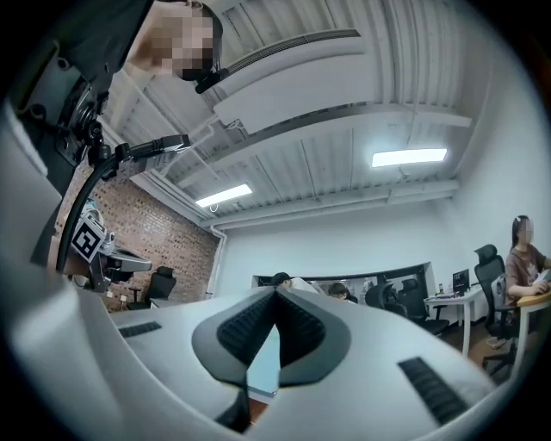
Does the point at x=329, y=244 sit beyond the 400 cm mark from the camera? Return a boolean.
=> false
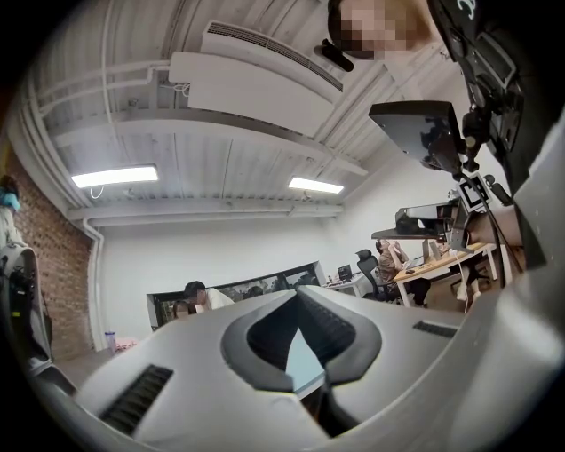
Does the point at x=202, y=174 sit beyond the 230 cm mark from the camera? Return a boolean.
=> false
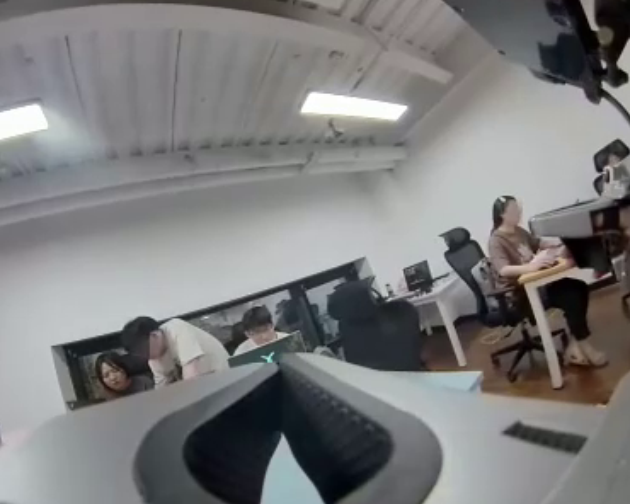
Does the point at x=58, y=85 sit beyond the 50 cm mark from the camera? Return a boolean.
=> true
